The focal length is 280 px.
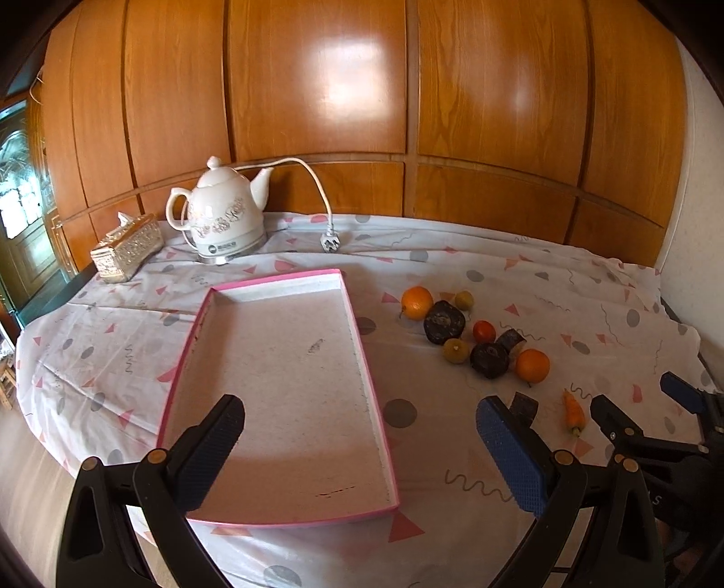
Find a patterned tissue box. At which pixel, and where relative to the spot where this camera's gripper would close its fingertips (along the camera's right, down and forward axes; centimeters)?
[127,249], offset (-51.8, -18.3, 31.6)

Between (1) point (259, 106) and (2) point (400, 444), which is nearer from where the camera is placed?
(2) point (400, 444)

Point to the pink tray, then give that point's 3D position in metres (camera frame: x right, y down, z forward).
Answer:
(362, 362), at (0.003, 0.042, 0.250)

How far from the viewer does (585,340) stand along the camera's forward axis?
1.005ft

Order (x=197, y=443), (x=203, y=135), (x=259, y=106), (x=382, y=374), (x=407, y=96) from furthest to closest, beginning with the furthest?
(x=203, y=135)
(x=259, y=106)
(x=407, y=96)
(x=382, y=374)
(x=197, y=443)

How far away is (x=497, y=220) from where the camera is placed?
51.5cm

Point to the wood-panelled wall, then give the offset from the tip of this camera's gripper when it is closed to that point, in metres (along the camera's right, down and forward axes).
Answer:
(317,91), offset (-0.081, -0.467, 0.272)

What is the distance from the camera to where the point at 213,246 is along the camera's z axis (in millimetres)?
454

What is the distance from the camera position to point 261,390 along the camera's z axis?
0.830ft

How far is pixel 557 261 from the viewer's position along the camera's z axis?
470 mm

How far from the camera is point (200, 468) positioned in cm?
6.6

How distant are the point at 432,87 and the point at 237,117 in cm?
40.4

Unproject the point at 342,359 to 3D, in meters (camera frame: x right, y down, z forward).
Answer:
(-0.017, 0.045, 0.284)

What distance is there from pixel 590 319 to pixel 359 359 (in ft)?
1.276

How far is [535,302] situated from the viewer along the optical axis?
37.7 centimetres

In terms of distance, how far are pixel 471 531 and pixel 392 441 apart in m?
0.104

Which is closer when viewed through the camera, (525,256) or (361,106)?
(361,106)

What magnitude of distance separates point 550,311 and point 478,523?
0.337 m

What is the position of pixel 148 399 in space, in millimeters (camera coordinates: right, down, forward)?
(-237, 94, 236)

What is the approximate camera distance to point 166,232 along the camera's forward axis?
599 mm
